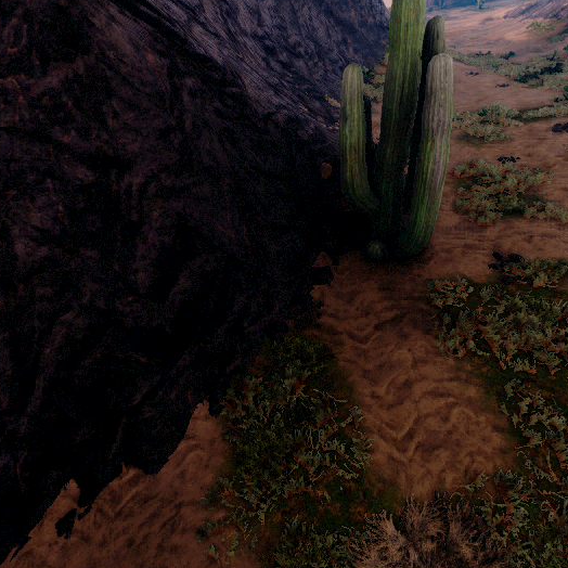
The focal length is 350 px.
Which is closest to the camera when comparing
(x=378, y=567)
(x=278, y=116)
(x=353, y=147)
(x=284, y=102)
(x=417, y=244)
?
(x=378, y=567)

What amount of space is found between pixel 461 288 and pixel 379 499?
3157 mm

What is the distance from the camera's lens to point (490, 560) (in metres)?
2.52

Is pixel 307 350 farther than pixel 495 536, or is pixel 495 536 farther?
pixel 307 350

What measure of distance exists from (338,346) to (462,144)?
8.10 meters

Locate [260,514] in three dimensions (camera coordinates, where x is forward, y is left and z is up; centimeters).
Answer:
(321, 20, -204)

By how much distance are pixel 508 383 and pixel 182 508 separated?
11.7 feet

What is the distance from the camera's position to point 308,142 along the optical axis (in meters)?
6.86

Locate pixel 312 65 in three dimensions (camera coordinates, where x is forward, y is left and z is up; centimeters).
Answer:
(1275, -112, 835)

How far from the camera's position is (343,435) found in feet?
11.8

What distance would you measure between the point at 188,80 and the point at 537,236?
20.3 feet

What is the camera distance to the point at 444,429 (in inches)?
140

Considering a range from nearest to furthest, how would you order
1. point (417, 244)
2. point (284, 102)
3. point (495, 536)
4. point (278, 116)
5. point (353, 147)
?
point (495, 536), point (353, 147), point (417, 244), point (278, 116), point (284, 102)

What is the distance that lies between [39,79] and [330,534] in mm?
4930

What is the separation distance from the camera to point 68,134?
3505 millimetres

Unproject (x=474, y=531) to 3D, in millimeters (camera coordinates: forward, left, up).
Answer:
(2558, -1380, -1779)

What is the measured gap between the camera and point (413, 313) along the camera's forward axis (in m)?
4.80

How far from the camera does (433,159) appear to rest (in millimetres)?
4250

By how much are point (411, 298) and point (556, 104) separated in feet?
36.0

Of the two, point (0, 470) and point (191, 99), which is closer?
point (0, 470)

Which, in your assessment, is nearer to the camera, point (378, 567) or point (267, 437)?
point (378, 567)

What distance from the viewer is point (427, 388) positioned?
12.7 ft

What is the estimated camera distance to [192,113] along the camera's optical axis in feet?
15.1
